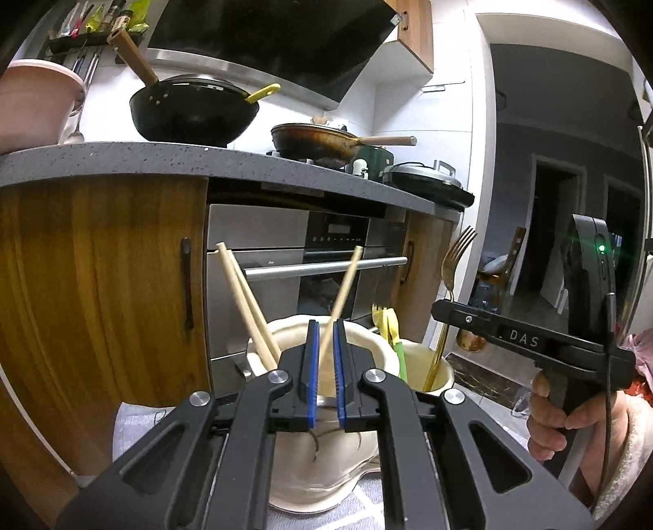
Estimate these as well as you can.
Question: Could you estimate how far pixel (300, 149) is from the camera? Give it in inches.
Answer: That's 28.8 in.

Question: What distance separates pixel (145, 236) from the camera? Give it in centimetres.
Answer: The camera is 29.4 cm from pixel (145, 236).

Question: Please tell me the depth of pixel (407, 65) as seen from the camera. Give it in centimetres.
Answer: Roughly 93.1 cm.

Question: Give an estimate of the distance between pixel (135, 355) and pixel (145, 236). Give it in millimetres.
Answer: Just about 204 mm.

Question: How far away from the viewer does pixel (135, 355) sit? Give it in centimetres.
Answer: 31.6 cm.

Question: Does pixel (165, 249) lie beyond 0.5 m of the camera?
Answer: Nope

